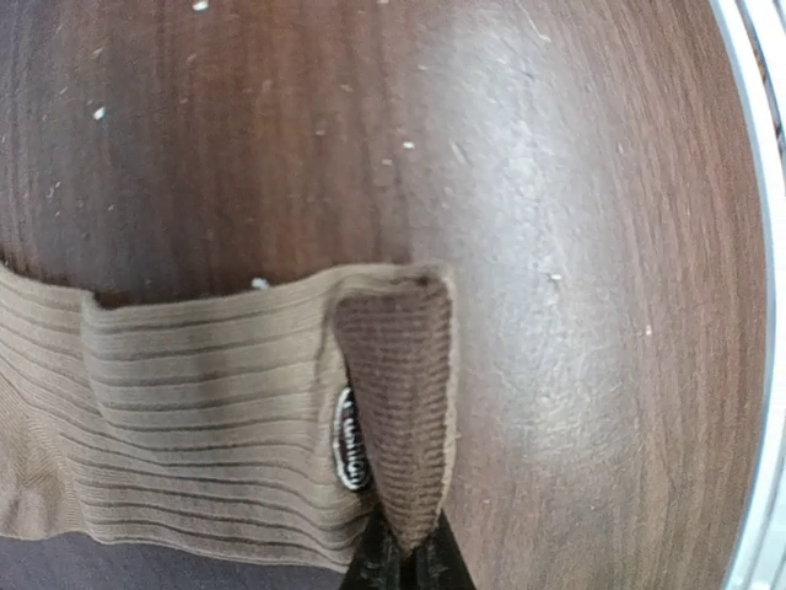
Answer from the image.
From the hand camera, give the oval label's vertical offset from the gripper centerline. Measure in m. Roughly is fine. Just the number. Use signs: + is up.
0.01

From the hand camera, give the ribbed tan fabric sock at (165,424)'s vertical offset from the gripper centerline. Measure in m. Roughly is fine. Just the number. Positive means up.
0.02

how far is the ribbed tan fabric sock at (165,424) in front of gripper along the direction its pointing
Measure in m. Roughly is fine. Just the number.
0.01

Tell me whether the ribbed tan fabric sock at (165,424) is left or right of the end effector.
left

